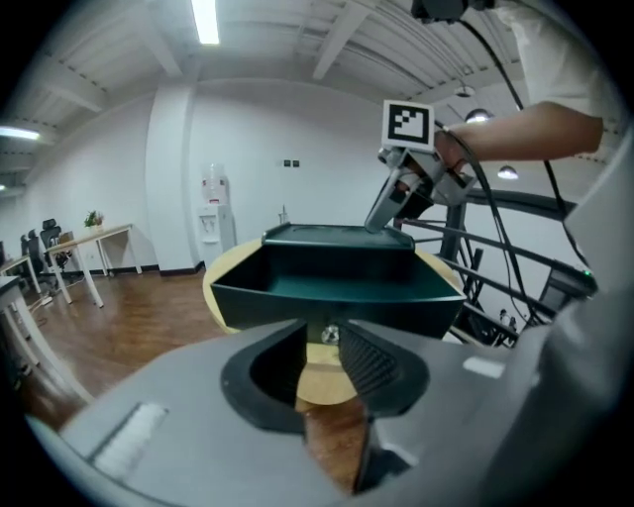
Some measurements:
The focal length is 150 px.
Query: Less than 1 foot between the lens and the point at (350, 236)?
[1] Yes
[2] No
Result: 1
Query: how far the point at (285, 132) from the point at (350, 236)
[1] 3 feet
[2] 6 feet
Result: 2
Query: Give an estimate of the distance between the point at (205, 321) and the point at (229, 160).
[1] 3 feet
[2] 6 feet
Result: 2
